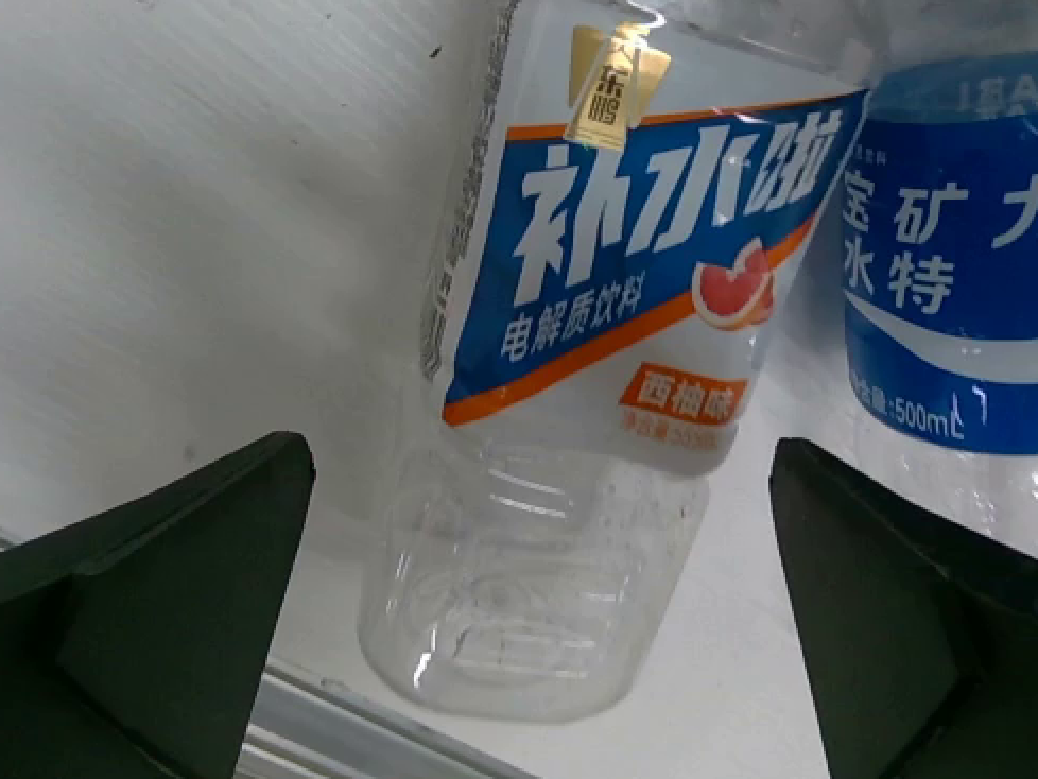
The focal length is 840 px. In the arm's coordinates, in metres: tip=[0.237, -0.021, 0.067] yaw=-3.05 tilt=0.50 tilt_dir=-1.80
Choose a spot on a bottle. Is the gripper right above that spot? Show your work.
Bottle: at (678, 56)
Going straight down, the gripper lands at: (535, 453)
Error right in the picture ≈ 0.021 m
Error up in the picture ≈ 0.067 m
Picture right, in the arm's axes = (cos(yaw), sin(yaw)) = (cos(-3.05), sin(-3.05)) = (-0.996, -0.091)
Picture up, in the arm's axes = (-sin(yaw), cos(yaw)) = (0.091, -0.996)
Move = error right × picture right + error up × picture up = 0.021 × (-0.996, -0.091) + 0.067 × (0.091, -0.996) = (-0.015, -0.069) m
New position = tip + move = (0.237, -0.021) + (-0.015, -0.069) = (0.222, -0.090) m
Length of the move = √((-0.015)² + (-0.069)²) = 0.071 m
Lined up (within 0.02 m)? 0.071 ≥ 0.02, so no
